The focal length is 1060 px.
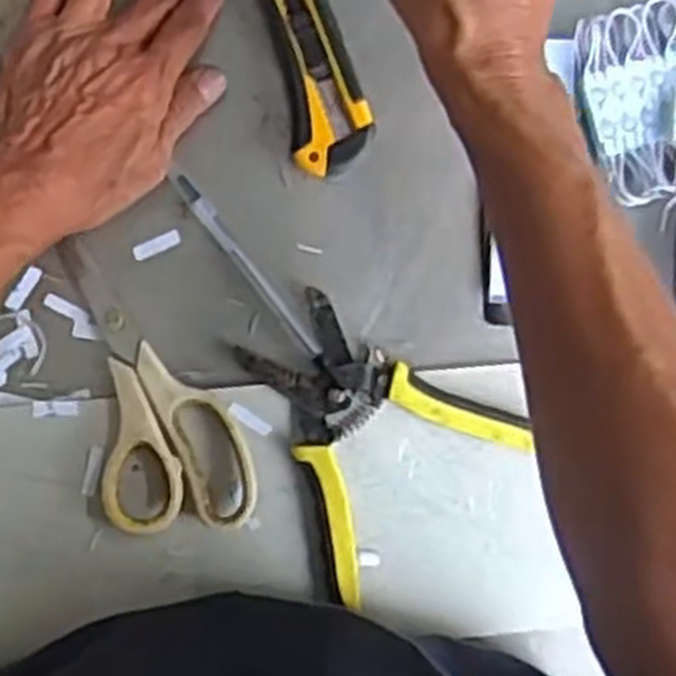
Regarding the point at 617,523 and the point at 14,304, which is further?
the point at 14,304

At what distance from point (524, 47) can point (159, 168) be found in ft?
0.606

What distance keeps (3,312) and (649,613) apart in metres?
0.337

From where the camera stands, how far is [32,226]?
451mm

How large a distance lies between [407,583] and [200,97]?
270 millimetres

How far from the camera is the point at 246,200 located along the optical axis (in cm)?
55.1

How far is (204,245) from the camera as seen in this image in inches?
21.55

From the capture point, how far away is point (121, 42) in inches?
18.86

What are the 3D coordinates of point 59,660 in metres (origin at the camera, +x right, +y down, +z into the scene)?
(-0.116, 0.135, 0.443)

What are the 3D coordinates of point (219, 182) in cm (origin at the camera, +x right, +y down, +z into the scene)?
(-6.2, -8.2, 55.1)

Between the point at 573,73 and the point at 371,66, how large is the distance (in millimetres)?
102

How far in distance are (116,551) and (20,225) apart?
19.1 cm

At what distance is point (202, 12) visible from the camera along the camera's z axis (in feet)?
1.678

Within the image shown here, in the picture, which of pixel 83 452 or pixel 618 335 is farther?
pixel 83 452

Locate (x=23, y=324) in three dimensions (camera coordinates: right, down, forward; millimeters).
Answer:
(-163, -7, 538)

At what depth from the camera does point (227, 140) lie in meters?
0.548

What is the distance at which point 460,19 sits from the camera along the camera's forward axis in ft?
1.289

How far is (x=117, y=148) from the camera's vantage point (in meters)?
0.473

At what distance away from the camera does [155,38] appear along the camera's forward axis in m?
0.493

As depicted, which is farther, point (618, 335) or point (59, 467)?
point (59, 467)

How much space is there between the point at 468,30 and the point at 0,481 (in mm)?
328
